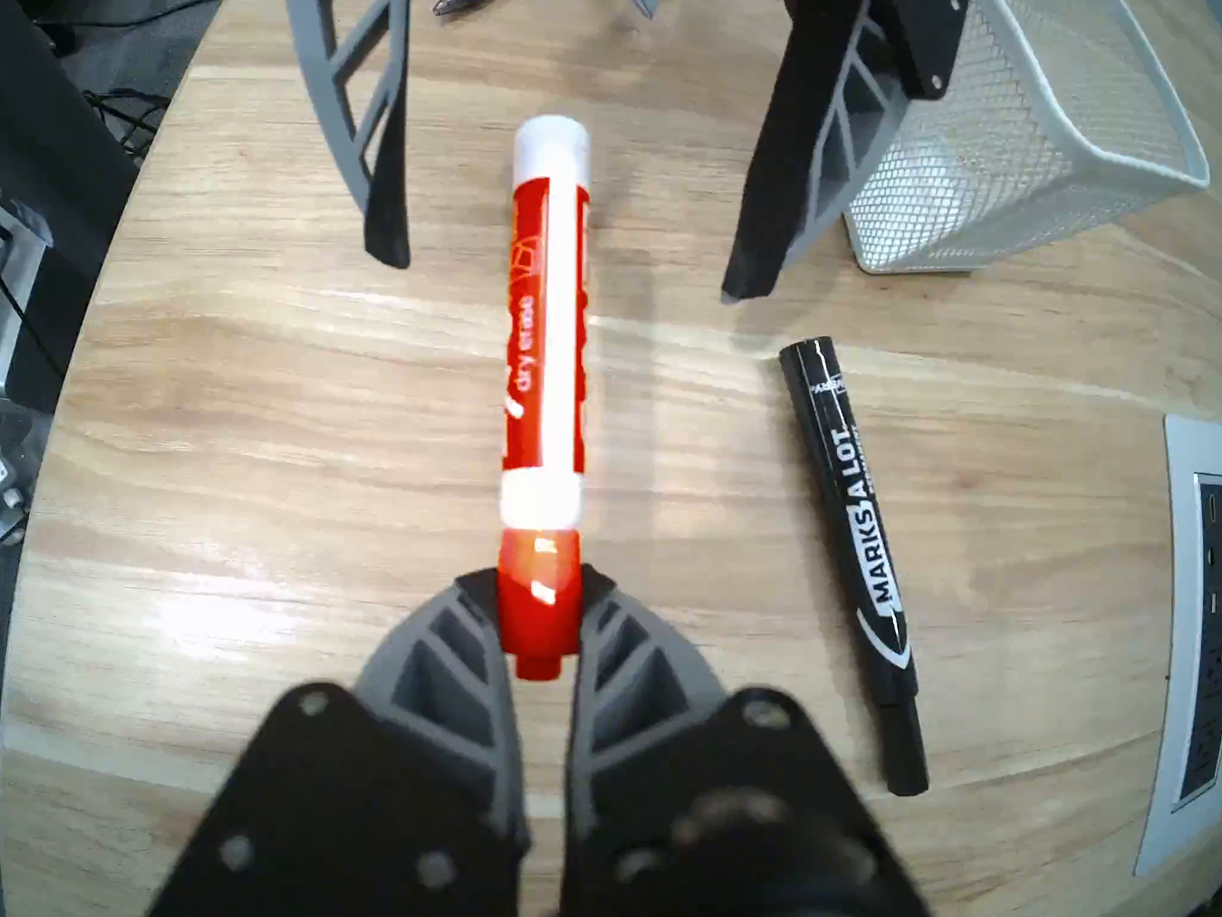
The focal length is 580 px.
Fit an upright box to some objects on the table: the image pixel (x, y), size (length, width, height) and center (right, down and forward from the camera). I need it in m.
1. black marker: [813, 376], [0.163, 0.019, 0.019], [0.085, 0.040, 0.209] m

